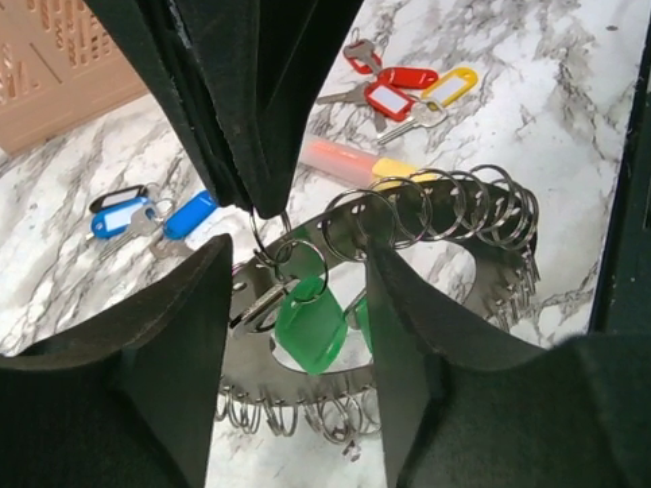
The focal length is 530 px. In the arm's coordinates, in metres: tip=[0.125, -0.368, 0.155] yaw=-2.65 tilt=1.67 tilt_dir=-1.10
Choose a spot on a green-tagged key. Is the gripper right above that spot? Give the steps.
Green-tagged key: pixel (310, 322)
Where the gripper would land: (298, 248)
Gap right in the picture: about -0.006 m, after correcting for the viewing angle (in raw pixels, the point is right of the landing spot)
Gap up in the picture: about -0.006 m
Picture right, in the arm's axes = (cos(yaw), sin(yaw)) = (cos(-2.65), sin(-2.65)) = (-0.882, -0.472)
Picture up, in the arm's axes = (-sin(yaw), cos(yaw)) = (0.472, -0.882)
Move = gap right * picture right + gap up * picture up = -0.006 * (-0.882, -0.472) + (-0.006) * (0.472, -0.882) = (0.002, 0.008) m
New position = tip + move = (0.125, -0.368) + (0.002, 0.008) = (0.127, -0.360) m
Distance to move = sqrt(0.002^2 + 0.008^2) = 0.008 m
Lined up (within 0.02 m)? 0.008 < 0.02, so yes
